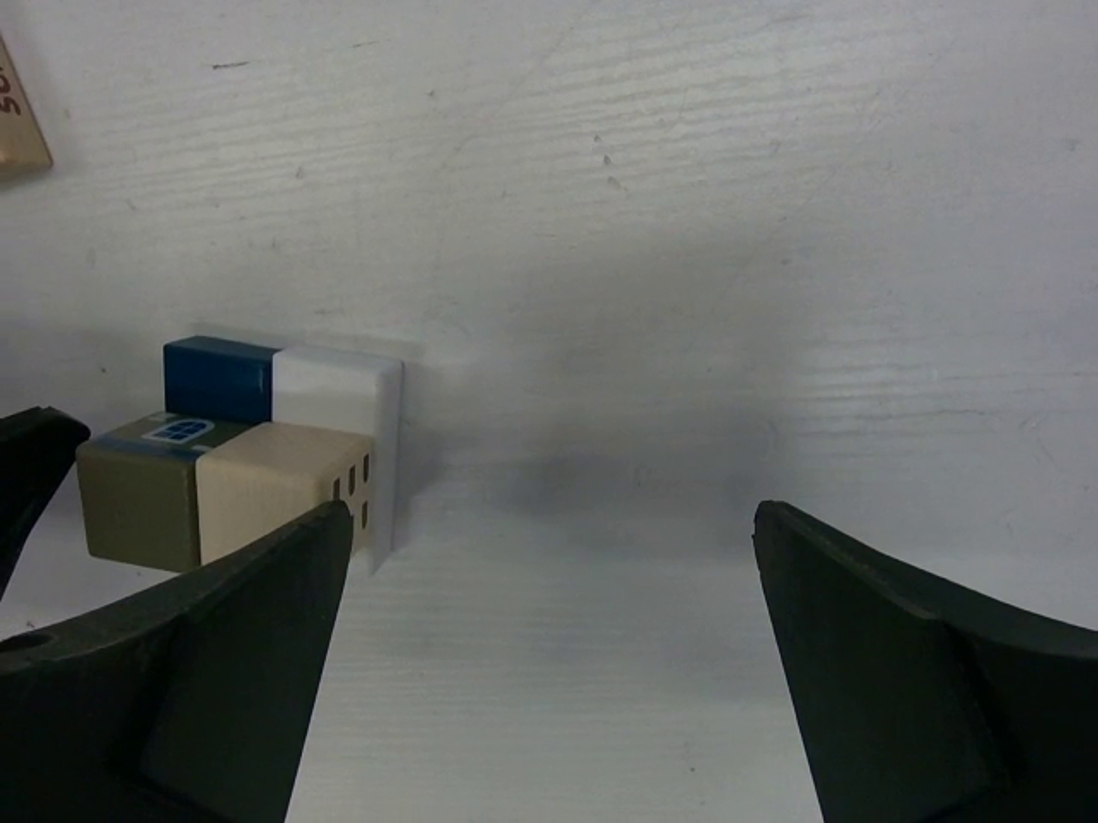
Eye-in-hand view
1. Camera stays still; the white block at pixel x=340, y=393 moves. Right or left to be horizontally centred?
right
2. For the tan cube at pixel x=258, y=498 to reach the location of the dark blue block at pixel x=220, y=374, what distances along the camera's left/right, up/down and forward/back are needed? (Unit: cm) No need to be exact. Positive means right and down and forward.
[-2, -3, 2]
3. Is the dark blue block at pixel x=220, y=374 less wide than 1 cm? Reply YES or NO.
NO
